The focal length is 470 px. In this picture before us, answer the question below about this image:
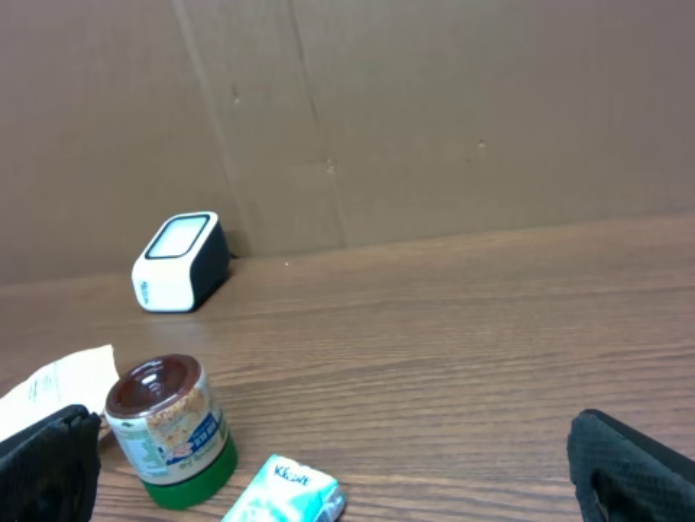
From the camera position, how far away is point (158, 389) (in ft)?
0.996

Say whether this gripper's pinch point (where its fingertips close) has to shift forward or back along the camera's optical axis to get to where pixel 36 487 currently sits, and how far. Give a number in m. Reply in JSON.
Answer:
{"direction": "back", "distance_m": 0.019}

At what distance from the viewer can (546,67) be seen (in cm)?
51.7

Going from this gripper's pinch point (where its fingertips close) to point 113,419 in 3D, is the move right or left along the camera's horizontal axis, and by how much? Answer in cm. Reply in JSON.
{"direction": "left", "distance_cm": 14.5}

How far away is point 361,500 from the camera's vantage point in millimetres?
296

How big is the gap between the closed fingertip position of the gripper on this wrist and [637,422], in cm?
29.2

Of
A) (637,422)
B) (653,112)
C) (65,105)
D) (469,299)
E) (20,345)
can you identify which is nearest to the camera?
(637,422)

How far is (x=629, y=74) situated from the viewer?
0.505 meters

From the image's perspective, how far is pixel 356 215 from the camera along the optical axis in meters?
0.644

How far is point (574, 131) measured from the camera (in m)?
0.540

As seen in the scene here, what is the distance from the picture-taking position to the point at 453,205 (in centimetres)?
60.9

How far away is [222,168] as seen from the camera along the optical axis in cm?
65.6

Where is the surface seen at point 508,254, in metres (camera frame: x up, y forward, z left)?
(0.008, 0.547, -0.187)

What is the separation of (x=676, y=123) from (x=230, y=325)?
1.788 feet

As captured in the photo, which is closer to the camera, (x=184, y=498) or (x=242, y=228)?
(x=184, y=498)

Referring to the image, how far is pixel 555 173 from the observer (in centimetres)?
56.5

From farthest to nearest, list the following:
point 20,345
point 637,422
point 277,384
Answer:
point 20,345, point 277,384, point 637,422

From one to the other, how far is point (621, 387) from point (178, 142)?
595mm

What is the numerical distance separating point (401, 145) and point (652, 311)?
328mm

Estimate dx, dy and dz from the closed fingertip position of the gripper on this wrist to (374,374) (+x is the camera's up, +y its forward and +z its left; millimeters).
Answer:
(-63, 309, -24)

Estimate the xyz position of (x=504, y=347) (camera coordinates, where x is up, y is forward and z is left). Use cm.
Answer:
(-7.3, 40.1, -13.4)

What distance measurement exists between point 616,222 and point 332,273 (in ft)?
1.146

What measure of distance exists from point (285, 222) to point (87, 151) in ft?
1.055

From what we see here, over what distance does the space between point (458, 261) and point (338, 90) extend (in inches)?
9.99

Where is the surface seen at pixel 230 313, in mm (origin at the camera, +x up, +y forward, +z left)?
(-63, 557, 139)

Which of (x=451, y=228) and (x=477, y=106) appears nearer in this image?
(x=477, y=106)

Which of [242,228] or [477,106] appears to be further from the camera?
[242,228]
